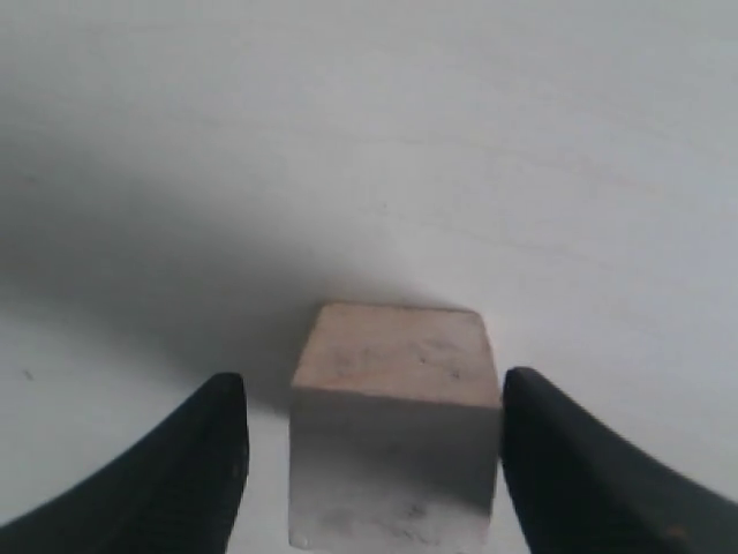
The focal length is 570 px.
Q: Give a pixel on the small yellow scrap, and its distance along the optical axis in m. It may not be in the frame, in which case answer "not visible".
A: not visible
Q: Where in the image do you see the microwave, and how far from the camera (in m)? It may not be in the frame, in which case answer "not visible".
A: not visible
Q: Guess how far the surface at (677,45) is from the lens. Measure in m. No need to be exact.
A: 0.12
